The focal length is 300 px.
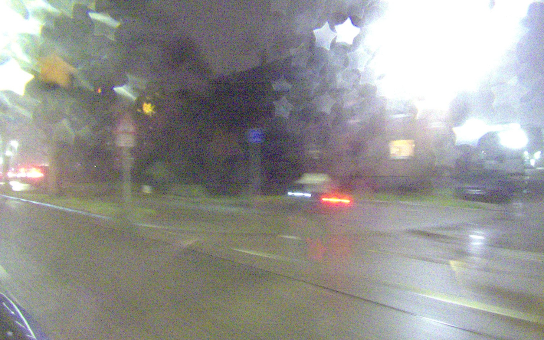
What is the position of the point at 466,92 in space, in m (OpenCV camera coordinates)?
(15.29, -5.94, 24.33)

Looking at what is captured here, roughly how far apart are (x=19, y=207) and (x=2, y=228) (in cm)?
811

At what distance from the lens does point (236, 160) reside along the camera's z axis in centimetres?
1441

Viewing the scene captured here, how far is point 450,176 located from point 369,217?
12.2 metres

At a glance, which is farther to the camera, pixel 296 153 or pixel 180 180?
pixel 180 180

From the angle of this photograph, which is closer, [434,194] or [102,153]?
[434,194]

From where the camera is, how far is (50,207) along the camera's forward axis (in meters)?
14.4

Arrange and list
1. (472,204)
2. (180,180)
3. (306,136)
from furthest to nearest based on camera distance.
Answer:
(180,180) > (306,136) > (472,204)

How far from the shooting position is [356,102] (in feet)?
74.0

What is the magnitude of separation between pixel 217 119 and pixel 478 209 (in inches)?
469

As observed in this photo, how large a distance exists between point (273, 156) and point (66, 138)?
115 feet

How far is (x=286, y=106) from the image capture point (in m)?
14.8

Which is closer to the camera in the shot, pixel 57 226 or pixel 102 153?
pixel 57 226

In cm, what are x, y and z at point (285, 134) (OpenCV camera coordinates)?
(66, -174, 1515)

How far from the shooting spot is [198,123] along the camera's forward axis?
14.5m

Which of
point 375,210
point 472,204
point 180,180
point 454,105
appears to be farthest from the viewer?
point 454,105

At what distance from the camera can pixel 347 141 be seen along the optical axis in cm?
2306

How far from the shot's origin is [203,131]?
1444cm

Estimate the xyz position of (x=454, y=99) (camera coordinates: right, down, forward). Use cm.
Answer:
(1179, -442, 1995)

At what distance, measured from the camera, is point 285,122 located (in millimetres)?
16821

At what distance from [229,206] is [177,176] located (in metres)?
7.15

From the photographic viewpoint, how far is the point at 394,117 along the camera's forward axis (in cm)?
2102

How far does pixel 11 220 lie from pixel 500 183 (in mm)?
19540
